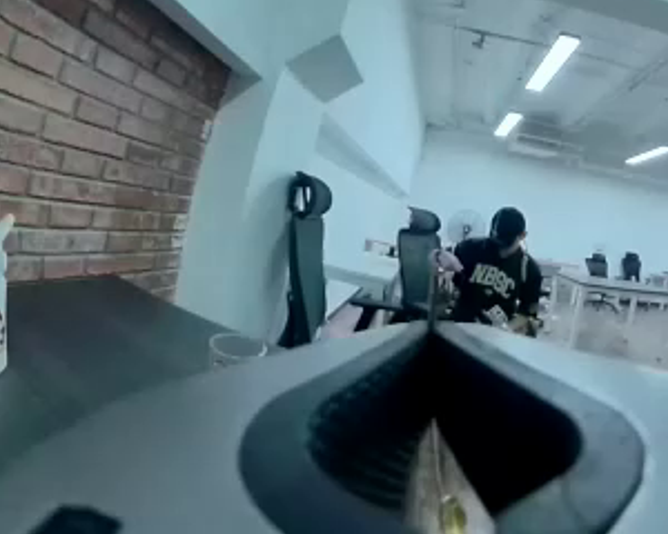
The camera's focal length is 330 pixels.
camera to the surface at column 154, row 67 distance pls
76.0 cm
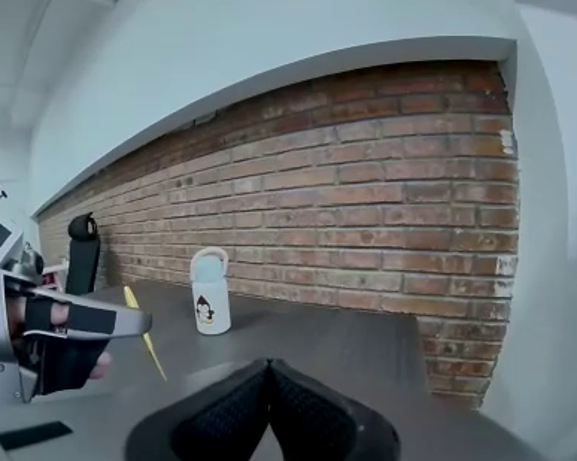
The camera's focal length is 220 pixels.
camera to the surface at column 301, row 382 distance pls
8.1 cm
